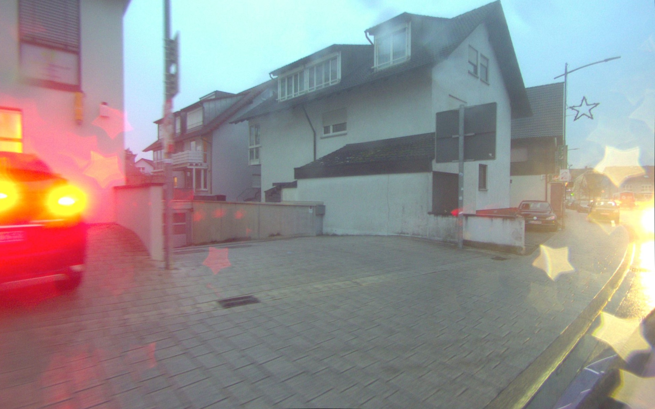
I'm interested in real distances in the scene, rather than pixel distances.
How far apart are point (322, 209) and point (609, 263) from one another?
906 centimetres

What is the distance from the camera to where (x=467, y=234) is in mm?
10072

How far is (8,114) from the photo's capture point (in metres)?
8.26

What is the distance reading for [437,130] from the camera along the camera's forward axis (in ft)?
33.9

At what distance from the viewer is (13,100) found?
26.3 ft

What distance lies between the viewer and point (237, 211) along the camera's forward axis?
18.4m

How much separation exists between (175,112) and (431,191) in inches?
317

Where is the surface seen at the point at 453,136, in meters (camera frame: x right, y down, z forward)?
(3.84, -1.81, 9.96)

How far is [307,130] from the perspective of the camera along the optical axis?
1978 centimetres

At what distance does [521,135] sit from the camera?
27.5 meters

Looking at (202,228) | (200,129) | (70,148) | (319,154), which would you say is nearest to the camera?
(70,148)

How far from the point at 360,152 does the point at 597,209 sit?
876 inches

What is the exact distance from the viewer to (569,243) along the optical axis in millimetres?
11318

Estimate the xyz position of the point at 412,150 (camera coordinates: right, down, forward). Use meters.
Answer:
(3.20, -1.72, 12.08)

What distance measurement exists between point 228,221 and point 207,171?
33.9 feet

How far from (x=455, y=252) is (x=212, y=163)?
22.7 m

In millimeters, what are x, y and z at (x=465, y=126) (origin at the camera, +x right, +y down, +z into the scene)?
(4045, -2039, 9629)

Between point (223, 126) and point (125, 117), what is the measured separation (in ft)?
62.2

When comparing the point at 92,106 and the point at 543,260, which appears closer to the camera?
the point at 543,260

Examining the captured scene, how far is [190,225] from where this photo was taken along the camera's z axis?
74.3 ft

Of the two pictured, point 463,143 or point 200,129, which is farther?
point 200,129

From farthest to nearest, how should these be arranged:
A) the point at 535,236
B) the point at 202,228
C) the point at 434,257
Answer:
1. the point at 202,228
2. the point at 535,236
3. the point at 434,257

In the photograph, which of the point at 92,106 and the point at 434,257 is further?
the point at 92,106
